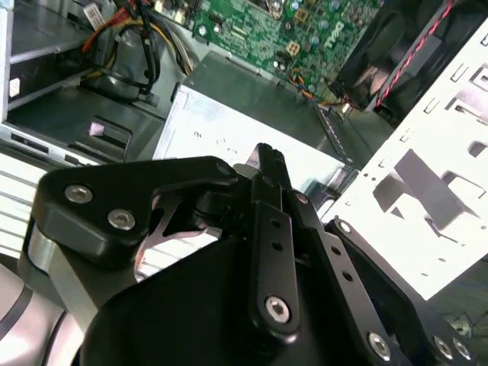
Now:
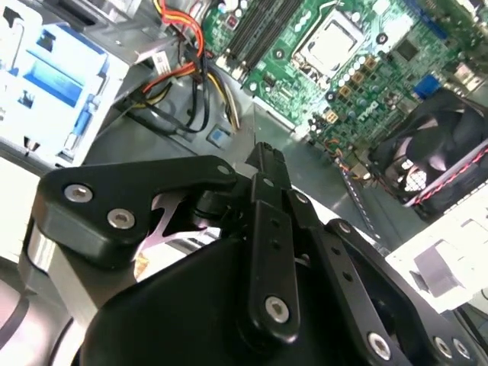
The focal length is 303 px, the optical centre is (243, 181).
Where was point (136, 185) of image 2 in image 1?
on the gripper
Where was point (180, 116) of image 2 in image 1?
[138, 80]
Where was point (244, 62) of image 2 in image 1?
[186, 4]
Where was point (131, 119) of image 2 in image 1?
[90, 91]
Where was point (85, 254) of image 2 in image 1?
on the gripper
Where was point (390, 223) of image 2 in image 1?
[365, 145]
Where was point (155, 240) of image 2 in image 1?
on the gripper
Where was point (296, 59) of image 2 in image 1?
out of view
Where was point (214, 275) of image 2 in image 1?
on the gripper
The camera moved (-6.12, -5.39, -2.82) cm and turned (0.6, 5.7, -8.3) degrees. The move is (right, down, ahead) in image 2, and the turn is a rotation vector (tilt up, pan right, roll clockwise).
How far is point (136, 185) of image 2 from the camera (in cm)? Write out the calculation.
Same point in image 1: it moves with the camera, so can't triangulate
Depth by eye ~ 8.7 cm
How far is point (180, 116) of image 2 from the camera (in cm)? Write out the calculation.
Same point in image 1: (138, 80)
Lens distortion: small
Without the rotation = (138, 80) rotated by (-0.6, -5.7, 8.3) degrees = (120, 63)
Shift in x = 120 - 180 = -60 px
Pixels from centre = 120 - 243 = -123 px
Depth = (focal length * move right - pixels from centre * move ahead) / shift = (303 * (-6.12) - (-123) * (-2.82)) / (-60) = (-1854.36 - 346.86) / (-60) = -2201.22 / (-60) = 36.7 cm
